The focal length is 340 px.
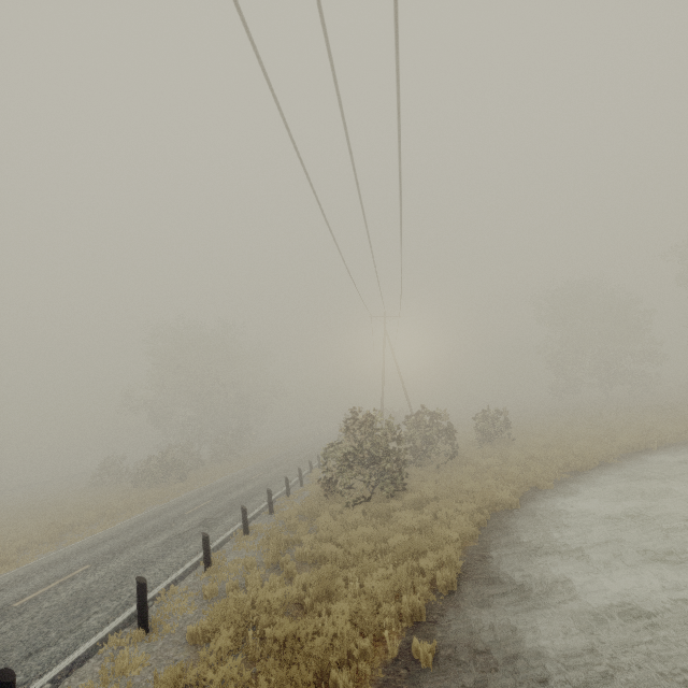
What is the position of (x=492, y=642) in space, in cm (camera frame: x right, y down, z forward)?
(243, 486, 561)

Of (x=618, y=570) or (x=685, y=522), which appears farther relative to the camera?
(x=685, y=522)

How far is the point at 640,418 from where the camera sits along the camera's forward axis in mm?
22250

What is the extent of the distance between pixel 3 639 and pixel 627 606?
1215cm

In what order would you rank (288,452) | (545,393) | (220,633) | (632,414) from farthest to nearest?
(545,393) → (288,452) → (632,414) → (220,633)

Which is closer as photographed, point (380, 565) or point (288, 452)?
point (380, 565)

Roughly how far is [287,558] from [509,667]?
5.66m

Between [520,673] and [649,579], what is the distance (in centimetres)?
387

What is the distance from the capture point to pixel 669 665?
4766 millimetres

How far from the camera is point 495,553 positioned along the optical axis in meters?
8.55

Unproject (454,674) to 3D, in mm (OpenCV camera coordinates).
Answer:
(1625, 4876, 5074)

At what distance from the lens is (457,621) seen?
6203mm

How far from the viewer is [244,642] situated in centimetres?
622

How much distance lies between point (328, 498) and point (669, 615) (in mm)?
10504

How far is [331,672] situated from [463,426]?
34198mm

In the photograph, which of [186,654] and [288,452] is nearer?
[186,654]

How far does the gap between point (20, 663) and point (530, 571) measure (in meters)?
10.1

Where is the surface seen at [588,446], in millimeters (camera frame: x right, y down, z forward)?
(11164, 4686, 15703)

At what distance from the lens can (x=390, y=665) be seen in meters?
5.37

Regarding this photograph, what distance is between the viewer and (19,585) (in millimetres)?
10062

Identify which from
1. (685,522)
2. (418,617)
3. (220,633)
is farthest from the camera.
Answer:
(685,522)
